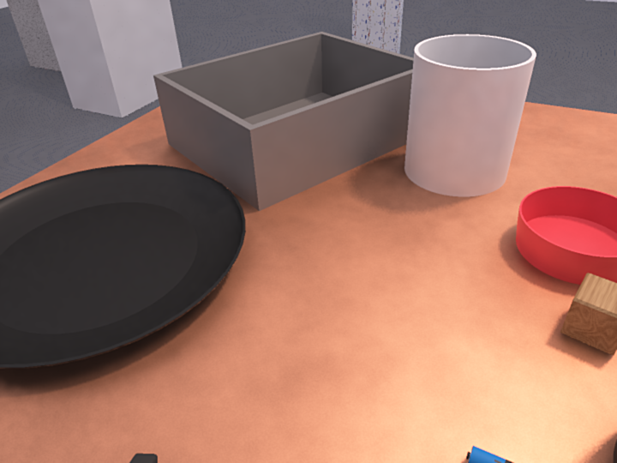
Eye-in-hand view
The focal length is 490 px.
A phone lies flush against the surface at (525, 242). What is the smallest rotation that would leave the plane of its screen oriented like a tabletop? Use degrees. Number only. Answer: 83
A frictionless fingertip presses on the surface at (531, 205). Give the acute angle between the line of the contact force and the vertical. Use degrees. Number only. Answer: 84
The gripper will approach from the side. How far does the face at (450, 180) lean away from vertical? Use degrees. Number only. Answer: 0
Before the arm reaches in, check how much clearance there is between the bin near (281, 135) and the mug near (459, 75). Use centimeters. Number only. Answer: 2
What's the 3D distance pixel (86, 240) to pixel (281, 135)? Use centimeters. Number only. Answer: 18
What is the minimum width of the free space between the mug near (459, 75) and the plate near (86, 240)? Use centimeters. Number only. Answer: 16
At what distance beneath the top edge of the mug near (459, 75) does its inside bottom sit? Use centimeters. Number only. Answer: 10
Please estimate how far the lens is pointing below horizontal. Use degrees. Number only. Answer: 36
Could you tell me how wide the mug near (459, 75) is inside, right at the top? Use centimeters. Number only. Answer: 9
